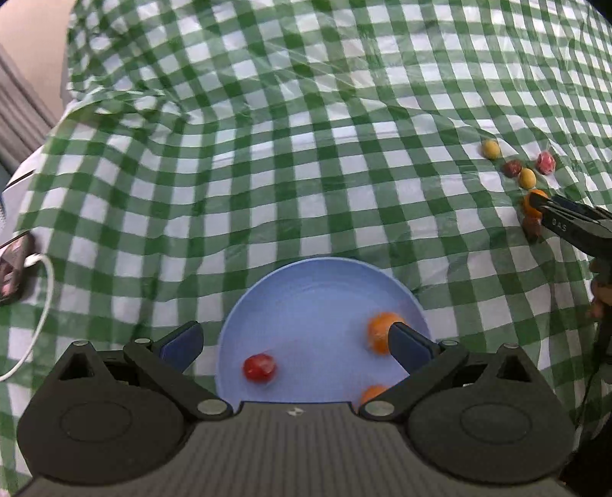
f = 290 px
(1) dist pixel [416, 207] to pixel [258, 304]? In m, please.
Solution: Approximately 0.207 metres.
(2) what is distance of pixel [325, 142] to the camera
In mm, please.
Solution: About 380 millimetres.
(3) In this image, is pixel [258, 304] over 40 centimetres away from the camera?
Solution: Nope.
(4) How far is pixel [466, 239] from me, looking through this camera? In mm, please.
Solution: 276 millimetres.
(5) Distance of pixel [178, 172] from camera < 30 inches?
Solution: Yep.
